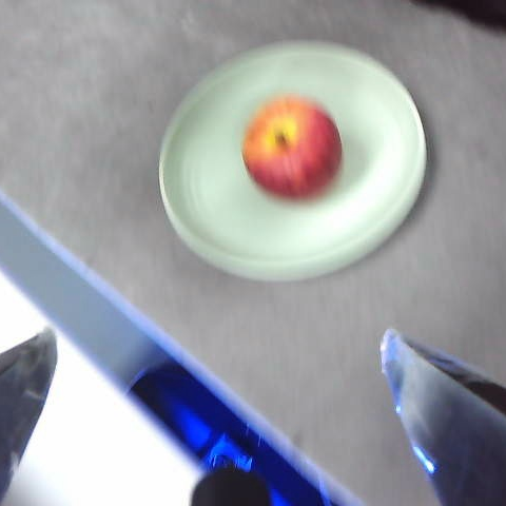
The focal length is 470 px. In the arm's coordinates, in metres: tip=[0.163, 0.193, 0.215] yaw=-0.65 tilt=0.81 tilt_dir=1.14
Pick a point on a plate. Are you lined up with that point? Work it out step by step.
Plate: pixel (215, 211)
Spot straight below the gripper: (289, 413)
Error right in the image ≈ -0.052 m
Error up in the image ≈ 0.156 m
Image right, in the arm's axes = (cos(yaw), sin(yaw)) = (cos(-0.65), sin(-0.65)) = (0.796, -0.605)
Image up, in the arm's axes = (-sin(yaw), cos(yaw)) = (0.605, 0.796)
Move = error right × image right + error up × image up = -0.052 × (0.796, -0.605) + 0.156 × (0.605, 0.796) = (0.053, 0.156) m
Target = tip + move = (0.163, 0.193) + (0.053, 0.156) = (0.216, 0.349) m
Distance to move = √(0.053² + 0.156²) = 0.165 m
Lined up (within 0.02 m)? 0.165 ≥ 0.02, so no
